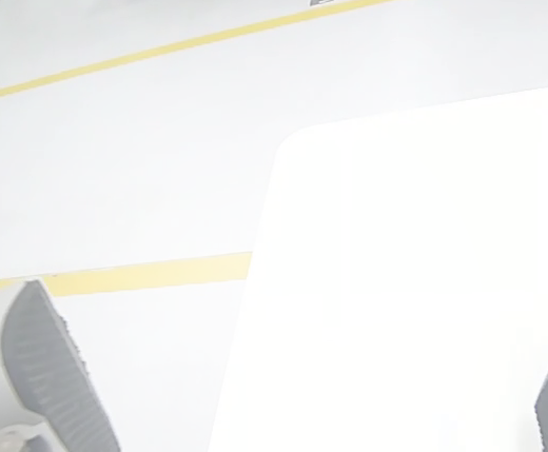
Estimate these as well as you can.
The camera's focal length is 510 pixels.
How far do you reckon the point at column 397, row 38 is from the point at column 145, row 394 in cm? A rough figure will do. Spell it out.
one hundred fifty-nine centimetres

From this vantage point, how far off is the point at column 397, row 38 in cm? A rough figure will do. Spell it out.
two hundred one centimetres

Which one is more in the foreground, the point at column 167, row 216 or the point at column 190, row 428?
the point at column 190, row 428

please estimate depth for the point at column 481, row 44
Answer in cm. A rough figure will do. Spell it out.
one hundred eighty-one centimetres

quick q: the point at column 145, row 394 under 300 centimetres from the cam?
yes

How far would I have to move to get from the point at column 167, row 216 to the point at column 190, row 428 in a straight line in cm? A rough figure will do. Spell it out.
seventy-seven centimetres

